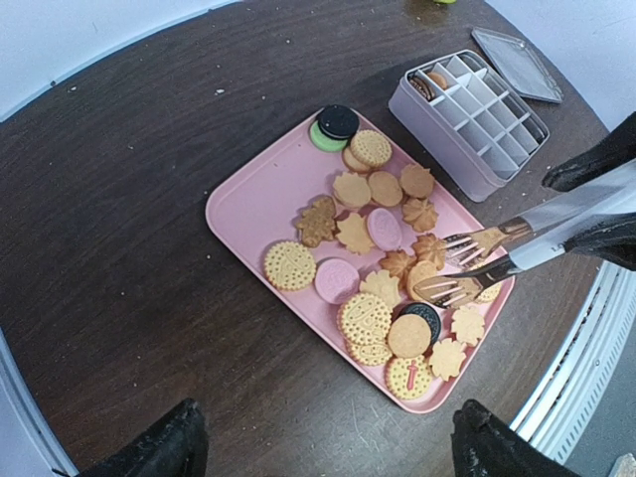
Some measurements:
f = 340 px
Operator: Bucketing x into two bins where bin 0 is the left half, which does the white divided box near (478, 128) fall in, column 1 or column 0?
Robot: column 1
Operator: Turning the photo upside down by spinning it 180 degrees, on which side would the white divided box near (478, 128) appear, left or right?
Robot: left
